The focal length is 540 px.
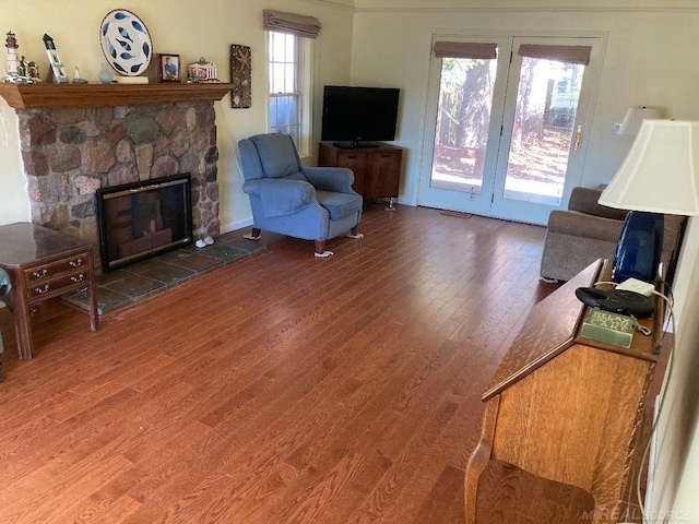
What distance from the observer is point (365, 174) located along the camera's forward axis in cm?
647

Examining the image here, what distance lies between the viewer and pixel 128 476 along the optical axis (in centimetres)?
218

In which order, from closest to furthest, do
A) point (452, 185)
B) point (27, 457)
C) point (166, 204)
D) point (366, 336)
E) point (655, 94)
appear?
point (27, 457) → point (366, 336) → point (166, 204) → point (655, 94) → point (452, 185)

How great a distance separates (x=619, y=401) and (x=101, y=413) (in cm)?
222

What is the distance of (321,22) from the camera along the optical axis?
6164 mm

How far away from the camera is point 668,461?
1.75 m

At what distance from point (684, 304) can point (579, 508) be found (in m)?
0.93

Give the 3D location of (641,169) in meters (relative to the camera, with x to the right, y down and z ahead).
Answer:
(0.84, -0.26, 1.55)

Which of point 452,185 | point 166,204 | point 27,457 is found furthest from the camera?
point 452,185

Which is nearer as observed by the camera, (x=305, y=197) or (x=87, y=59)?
(x=87, y=59)

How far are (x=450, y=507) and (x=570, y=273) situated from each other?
9.14 ft

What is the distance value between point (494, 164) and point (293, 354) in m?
4.16

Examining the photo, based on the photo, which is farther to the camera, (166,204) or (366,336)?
(166,204)

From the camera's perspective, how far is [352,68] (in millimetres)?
6941

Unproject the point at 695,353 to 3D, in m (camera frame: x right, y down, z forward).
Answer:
(1.05, 0.28, 1.64)

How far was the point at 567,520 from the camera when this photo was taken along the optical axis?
2088 mm

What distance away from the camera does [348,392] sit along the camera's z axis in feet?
9.27

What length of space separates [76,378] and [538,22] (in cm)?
552

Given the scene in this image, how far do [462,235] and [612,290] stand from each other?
158 inches

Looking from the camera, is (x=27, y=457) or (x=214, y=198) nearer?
(x=27, y=457)

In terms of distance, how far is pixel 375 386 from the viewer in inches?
114

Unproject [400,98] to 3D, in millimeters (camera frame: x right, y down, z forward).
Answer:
(632, -2031, 6727)

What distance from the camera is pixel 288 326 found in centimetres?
351
